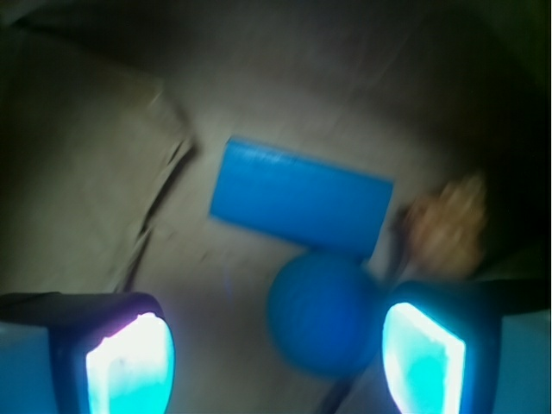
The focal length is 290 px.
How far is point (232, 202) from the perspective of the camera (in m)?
0.102

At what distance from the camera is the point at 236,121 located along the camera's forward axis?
0.365 ft

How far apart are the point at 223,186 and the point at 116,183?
49 mm

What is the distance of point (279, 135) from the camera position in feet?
0.363

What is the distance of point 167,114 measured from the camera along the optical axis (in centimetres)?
11.1

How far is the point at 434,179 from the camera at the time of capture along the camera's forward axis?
10.8cm

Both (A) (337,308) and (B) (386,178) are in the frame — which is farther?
(B) (386,178)

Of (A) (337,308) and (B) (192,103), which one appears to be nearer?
(A) (337,308)

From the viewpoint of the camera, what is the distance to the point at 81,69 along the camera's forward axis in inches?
4.40

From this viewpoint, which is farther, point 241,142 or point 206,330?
point 206,330

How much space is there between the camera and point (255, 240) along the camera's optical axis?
11.8 cm

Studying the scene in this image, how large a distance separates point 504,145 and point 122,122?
0.482ft

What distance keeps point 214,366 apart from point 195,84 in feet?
0.391

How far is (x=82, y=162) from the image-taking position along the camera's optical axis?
0.116 meters

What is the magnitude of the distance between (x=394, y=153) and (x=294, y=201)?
1.74 inches

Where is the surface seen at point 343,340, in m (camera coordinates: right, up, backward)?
(0.025, -0.039, -0.085)

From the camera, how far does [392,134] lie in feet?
0.348

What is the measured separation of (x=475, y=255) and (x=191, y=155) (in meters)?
0.106

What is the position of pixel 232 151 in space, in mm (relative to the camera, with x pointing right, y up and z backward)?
(-11, 21, -100)

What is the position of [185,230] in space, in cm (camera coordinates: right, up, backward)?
(-3.2, -0.8, -11.8)

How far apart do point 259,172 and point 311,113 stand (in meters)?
0.032
